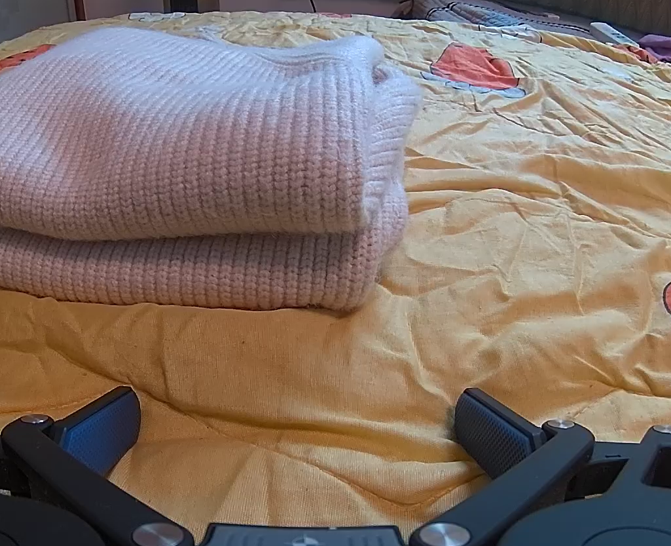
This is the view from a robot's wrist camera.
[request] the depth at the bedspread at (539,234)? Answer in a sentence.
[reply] Measured from the camera, the bedspread at (539,234) is 218 millimetres away.
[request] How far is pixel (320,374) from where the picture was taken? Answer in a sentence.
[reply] From the look of it, pixel (320,374) is 147 millimetres from the camera.
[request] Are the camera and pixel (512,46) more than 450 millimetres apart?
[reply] yes
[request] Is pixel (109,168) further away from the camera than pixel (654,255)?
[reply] no
